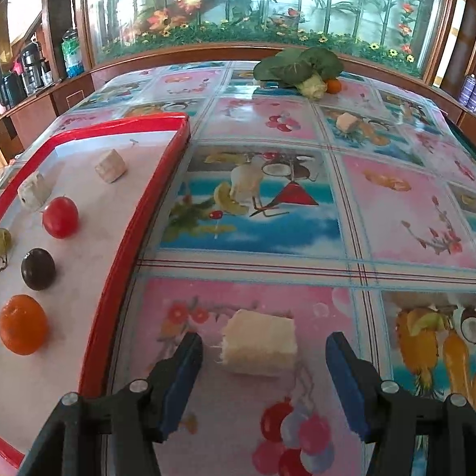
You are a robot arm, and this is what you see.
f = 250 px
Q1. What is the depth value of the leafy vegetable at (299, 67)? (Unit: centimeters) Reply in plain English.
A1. The leafy vegetable at (299, 67) lies at roughly 27.5 centimeters from the camera.

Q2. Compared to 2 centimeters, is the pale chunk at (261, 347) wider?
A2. yes

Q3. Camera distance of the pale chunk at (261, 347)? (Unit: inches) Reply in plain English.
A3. In this image, the depth of the pale chunk at (261, 347) is roughly 4.2 inches.

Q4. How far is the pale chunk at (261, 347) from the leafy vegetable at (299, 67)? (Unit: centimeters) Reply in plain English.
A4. The pale chunk at (261, 347) and the leafy vegetable at (299, 67) sit about 37.8 centimeters from each other.

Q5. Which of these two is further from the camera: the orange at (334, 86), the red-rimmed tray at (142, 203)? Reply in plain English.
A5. Between the orange at (334, 86) and the red-rimmed tray at (142, 203), the more distant from the lens is the orange.

